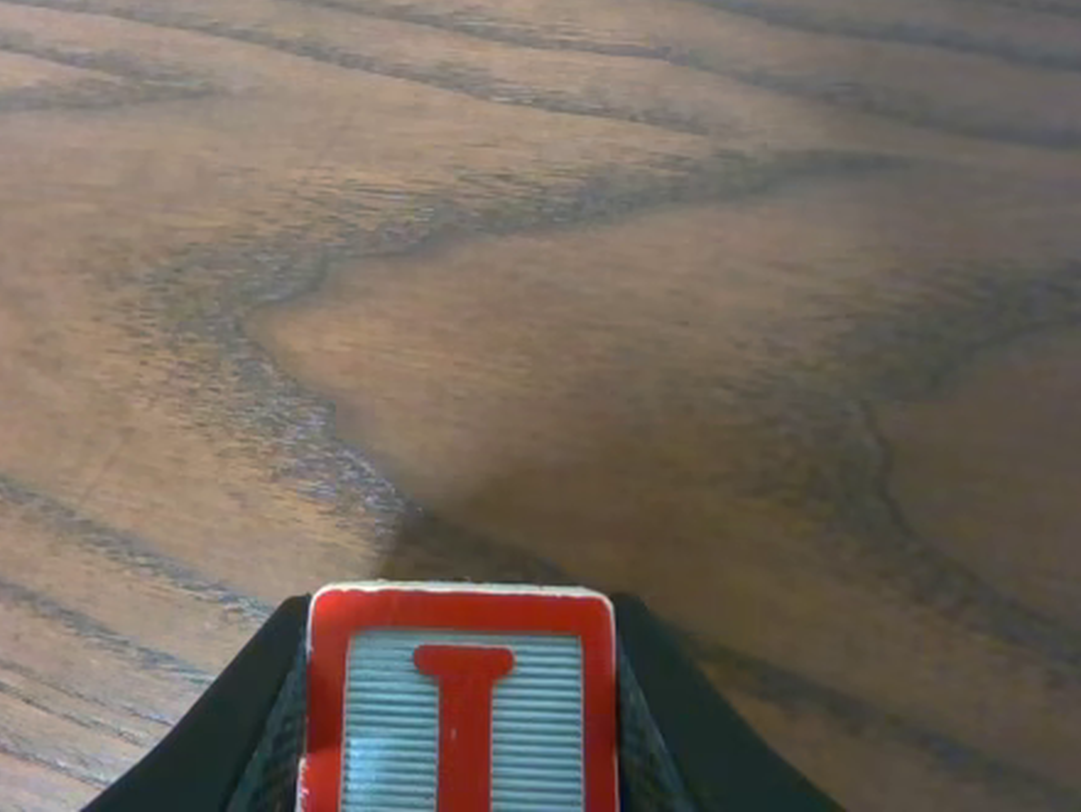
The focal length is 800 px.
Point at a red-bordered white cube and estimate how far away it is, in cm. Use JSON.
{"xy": [462, 673], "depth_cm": 7.5}
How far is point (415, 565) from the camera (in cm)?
11.1
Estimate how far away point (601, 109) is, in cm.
12.4
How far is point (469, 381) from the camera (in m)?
0.116
